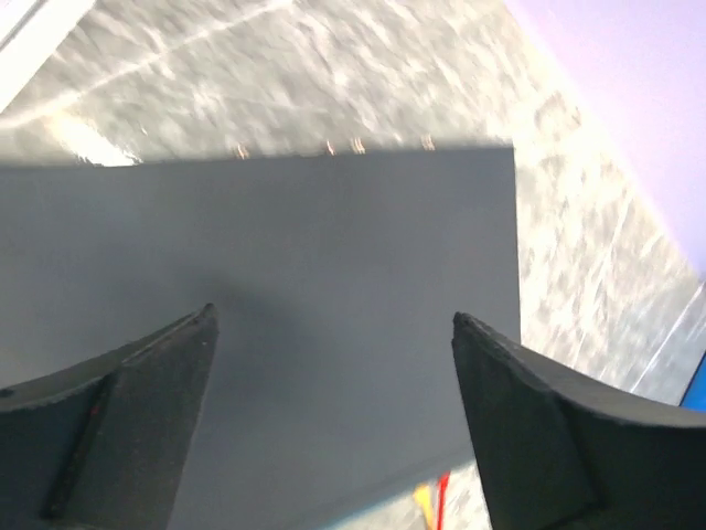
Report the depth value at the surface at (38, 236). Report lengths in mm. 233 mm.
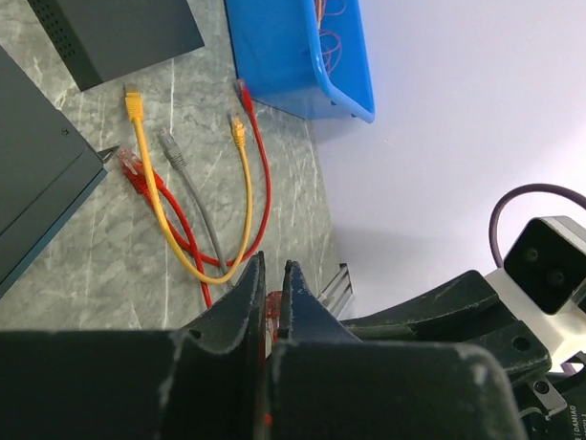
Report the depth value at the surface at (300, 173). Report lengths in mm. 661 mm.
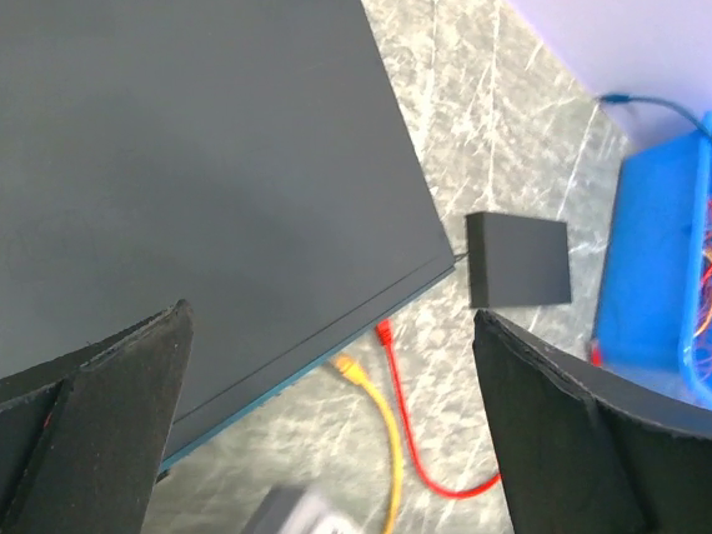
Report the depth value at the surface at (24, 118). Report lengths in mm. 247 mm.
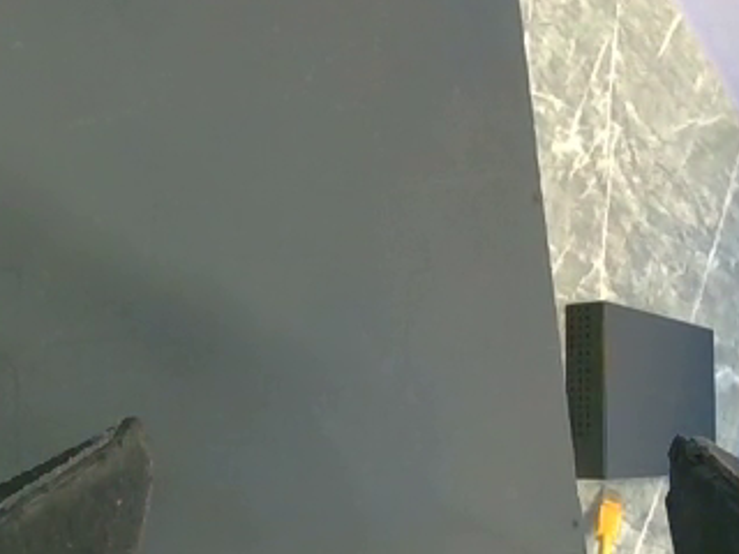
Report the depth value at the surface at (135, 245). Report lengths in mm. 260 mm.
